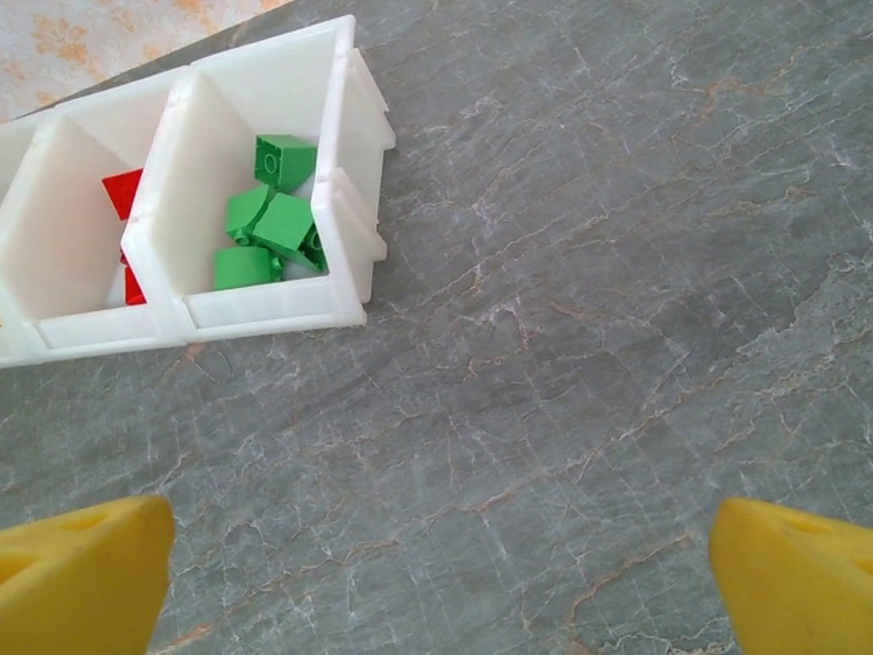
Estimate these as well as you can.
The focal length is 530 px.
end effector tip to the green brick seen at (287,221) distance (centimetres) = 26.7
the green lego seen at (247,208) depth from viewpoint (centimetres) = 33.8
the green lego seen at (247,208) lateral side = left
